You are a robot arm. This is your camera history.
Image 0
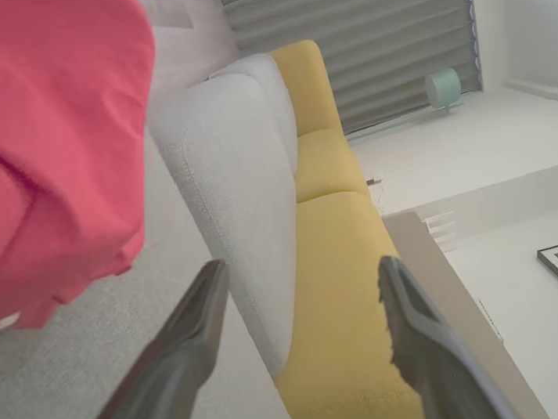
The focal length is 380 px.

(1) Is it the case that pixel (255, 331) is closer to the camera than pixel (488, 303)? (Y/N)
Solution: Y.
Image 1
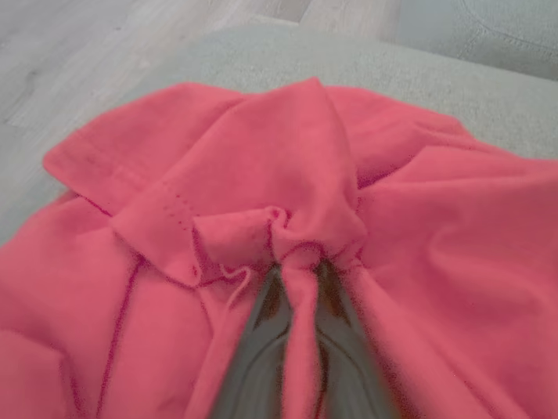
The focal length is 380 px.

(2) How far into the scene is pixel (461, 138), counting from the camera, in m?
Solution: About 0.12 meters.
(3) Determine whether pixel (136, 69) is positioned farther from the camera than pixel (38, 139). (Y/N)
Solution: Y.
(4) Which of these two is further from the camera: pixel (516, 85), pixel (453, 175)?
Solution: Pixel (516, 85).
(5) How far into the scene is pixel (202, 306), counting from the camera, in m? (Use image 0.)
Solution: About 0.09 meters.
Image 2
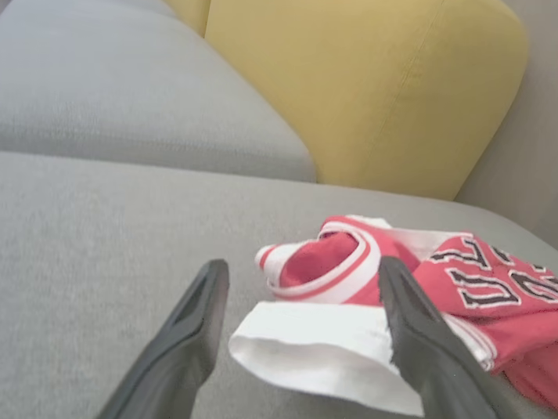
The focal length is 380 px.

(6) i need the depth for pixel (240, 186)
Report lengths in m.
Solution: About 0.42 meters.
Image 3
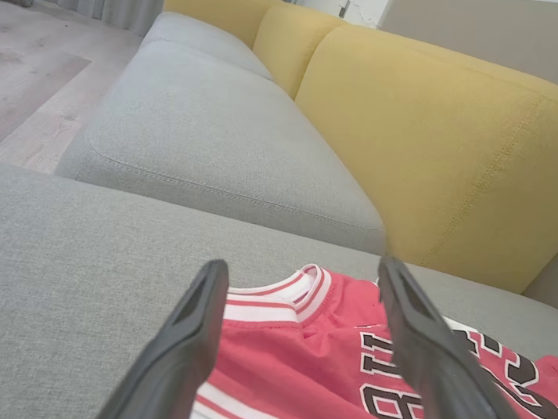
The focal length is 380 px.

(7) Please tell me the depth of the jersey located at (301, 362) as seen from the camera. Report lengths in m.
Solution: About 0.23 meters.
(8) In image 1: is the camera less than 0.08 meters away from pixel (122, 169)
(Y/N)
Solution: N.
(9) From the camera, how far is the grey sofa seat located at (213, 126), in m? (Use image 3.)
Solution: About 0.71 meters.
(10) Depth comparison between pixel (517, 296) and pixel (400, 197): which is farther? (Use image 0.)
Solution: Pixel (400, 197).
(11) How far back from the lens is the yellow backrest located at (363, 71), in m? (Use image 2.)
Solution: About 0.67 meters.
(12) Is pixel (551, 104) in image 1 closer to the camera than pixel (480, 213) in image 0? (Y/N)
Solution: Y.
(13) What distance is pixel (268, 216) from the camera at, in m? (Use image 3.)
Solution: About 0.61 meters.
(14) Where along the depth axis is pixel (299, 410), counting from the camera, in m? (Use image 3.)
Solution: About 0.22 meters.
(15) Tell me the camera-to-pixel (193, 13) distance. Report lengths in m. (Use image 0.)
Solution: About 2.33 meters.
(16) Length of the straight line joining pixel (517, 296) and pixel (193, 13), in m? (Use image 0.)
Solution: About 2.28 meters.
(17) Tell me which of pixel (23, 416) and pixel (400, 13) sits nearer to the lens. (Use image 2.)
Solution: Pixel (23, 416).
